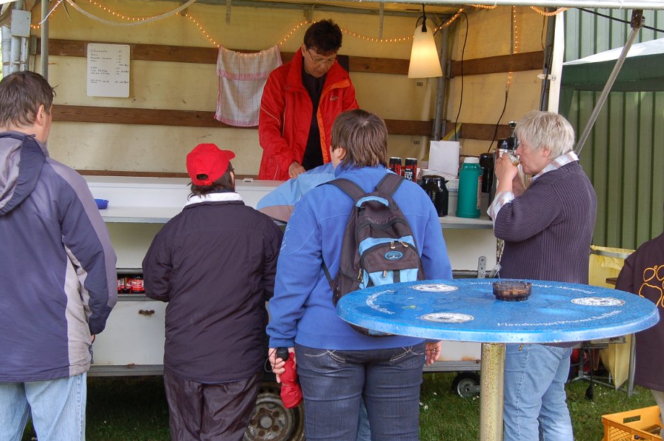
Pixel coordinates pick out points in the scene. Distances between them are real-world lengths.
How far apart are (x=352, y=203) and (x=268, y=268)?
26.2 inches

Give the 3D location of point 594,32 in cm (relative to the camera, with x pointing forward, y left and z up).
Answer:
(823, -277, 200)

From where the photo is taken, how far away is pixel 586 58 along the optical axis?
7.06 metres

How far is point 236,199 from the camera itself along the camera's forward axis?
3.19 metres

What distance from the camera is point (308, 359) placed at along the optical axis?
109 inches

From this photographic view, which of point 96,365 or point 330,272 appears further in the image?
point 96,365

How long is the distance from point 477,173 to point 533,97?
714 mm

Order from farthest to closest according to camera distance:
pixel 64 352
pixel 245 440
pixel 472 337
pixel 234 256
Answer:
pixel 245 440, pixel 234 256, pixel 64 352, pixel 472 337

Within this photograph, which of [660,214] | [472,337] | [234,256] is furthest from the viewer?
[660,214]

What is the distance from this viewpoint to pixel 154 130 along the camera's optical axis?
6149mm

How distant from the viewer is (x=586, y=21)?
8.23 meters

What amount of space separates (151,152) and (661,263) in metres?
4.09

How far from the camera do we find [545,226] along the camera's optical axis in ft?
10.0

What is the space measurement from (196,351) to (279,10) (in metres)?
3.72

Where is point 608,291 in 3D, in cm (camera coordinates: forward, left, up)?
(258, -91, -23)

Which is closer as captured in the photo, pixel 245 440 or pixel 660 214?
pixel 245 440

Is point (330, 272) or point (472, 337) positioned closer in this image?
point (472, 337)

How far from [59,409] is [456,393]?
3325mm

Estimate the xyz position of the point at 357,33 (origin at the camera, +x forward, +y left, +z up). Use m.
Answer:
(6.29, -0.21, 1.54)

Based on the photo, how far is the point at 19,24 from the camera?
3.94 meters

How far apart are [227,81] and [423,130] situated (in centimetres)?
170

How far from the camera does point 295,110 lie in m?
5.20

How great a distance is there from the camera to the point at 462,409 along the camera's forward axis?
5125 millimetres
